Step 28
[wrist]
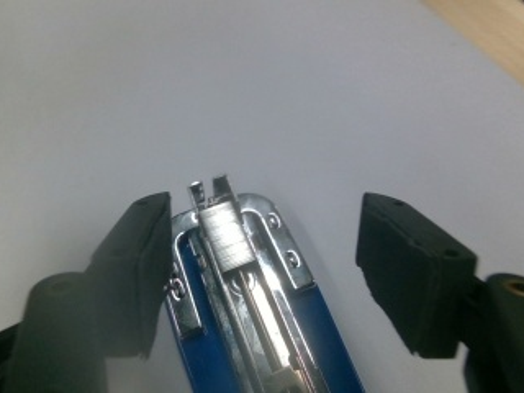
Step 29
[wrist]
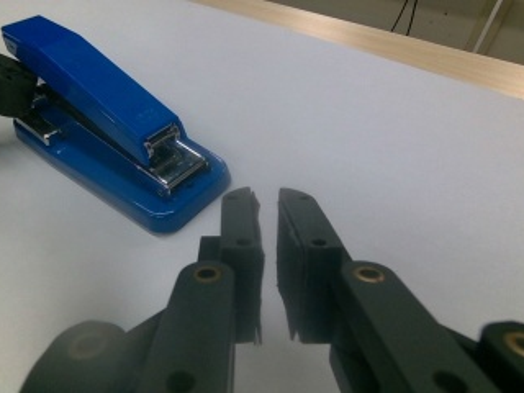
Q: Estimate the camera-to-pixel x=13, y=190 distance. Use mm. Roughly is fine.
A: ~168 mm
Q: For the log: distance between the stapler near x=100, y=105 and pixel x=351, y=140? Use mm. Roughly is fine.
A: ~131 mm
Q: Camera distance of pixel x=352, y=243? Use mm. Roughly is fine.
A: ~155 mm
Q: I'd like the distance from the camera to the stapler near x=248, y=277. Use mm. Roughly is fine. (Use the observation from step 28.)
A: ~116 mm
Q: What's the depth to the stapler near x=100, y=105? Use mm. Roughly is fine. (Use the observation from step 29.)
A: ~148 mm
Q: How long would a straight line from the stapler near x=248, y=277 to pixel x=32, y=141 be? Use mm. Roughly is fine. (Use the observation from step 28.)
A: ~143 mm
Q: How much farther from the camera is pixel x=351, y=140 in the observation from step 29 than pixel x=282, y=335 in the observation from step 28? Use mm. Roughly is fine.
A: 93 mm
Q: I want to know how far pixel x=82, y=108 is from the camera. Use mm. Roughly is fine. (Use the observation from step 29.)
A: ~158 mm
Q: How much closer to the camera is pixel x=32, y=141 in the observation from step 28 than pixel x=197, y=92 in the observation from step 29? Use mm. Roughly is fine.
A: 55 mm
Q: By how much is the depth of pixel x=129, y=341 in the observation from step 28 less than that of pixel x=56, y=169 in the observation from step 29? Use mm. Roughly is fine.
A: 109 mm
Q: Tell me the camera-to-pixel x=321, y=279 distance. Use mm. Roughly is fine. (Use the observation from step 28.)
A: ~149 mm
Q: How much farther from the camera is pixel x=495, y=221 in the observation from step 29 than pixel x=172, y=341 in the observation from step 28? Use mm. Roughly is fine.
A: 33 mm
